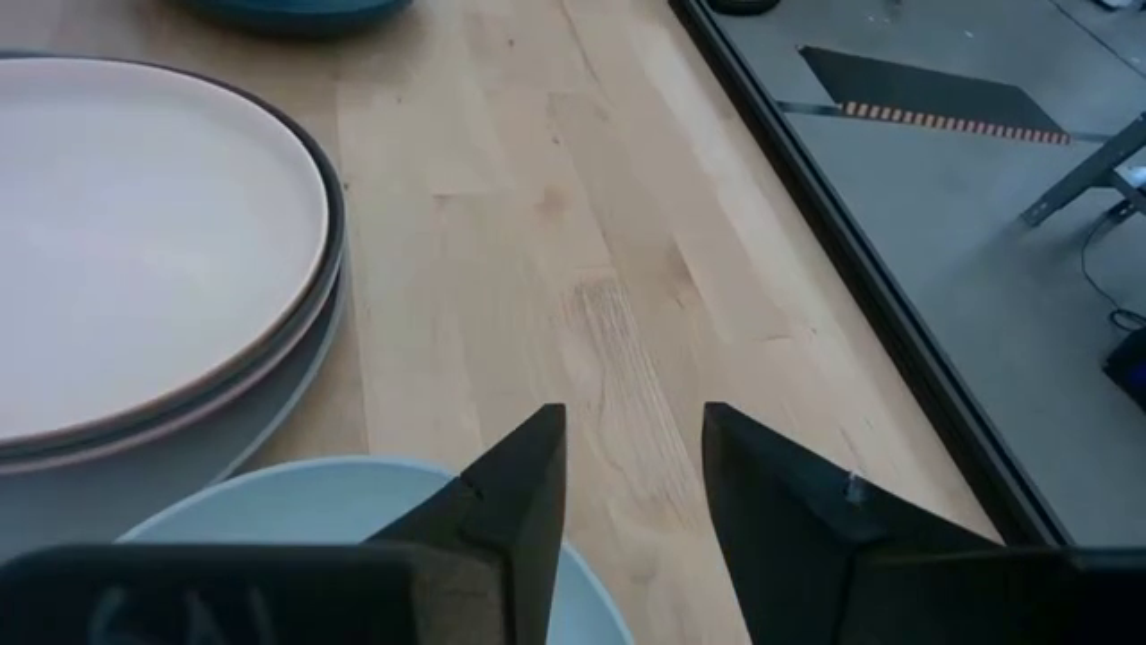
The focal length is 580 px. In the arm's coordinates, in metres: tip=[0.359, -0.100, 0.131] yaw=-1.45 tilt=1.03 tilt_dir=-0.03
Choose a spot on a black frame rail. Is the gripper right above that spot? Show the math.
Black frame rail: at (842, 251)
Going straight down, the gripper lands at: (510, 590)
Error right in the picture ≈ 0.201 m
Error up in the picture ≈ 0.215 m
Picture right, in the arm's axes = (cos(yaw), sin(yaw)) = (cos(-1.45), sin(-1.45)) = (0.121, -0.993)
Picture up, in the arm's axes = (-sin(yaw), cos(yaw)) = (0.993, 0.121)
Move = error right · picture right + error up · picture up = 0.201 · (0.121, -0.993) + 0.215 · (0.993, 0.121) = (0.238, -0.174) m
Target = tip + move = (0.359, -0.100) + (0.238, -0.174) = (0.597, -0.274) m
Length of the move = √(0.238² + (-0.174)²) = 0.295 m
Lined up (within 0.02 m)? 0.295 ≥ 0.02, so no
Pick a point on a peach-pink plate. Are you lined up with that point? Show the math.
Peach-pink plate: at (124, 233)
Going straight down, the gripper lands at: (510, 590)
Error right in the picture ≈ -0.172 m
Error up in the picture ≈ 0.119 m
Picture right, in the arm's axes = (cos(yaw), sin(yaw)) = (cos(-1.45), sin(-1.45)) = (0.121, -0.993)
Picture up, in the arm's axes = (-sin(yaw), cos(yaw)) = (0.993, 0.121)
Move = error right · picture right + error up · picture up = -0.172 · (0.121, -0.993) + 0.119 · (0.993, 0.121) = (0.097, 0.185) m
Target = tip + move = (0.359, -0.100) + (0.097, 0.185) = (0.456, 0.085) m
Length of the move = √(0.097² + 0.185²) = 0.209 m
Lined up (within 0.02 m)? 0.209 ≥ 0.02, so no
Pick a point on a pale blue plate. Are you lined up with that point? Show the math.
Pale blue plate: at (341, 511)
Going straight down, the gripper lands at: (510, 590)
Error right in the picture ≈ -0.064 m
Error up in the picture ≈ 0.019 m
Picture right, in the arm's axes = (cos(yaw), sin(yaw)) = (cos(-1.45), sin(-1.45)) = (0.121, -0.993)
Picture up, in the arm's axes = (-sin(yaw), cos(yaw)) = (0.993, 0.121)
Move = error right · picture right + error up · picture up = -0.064 · (0.121, -0.993) + 0.019 · (0.993, 0.121) = (0.011, 0.066) m
Target = tip + move = (0.359, -0.100) + (0.011, 0.066) = (0.370, -0.034) m
Length of the move = √(0.011² + 0.066²) = 0.067 m
Lined up (within 0.02 m)? 0.067 ≥ 0.02, so no
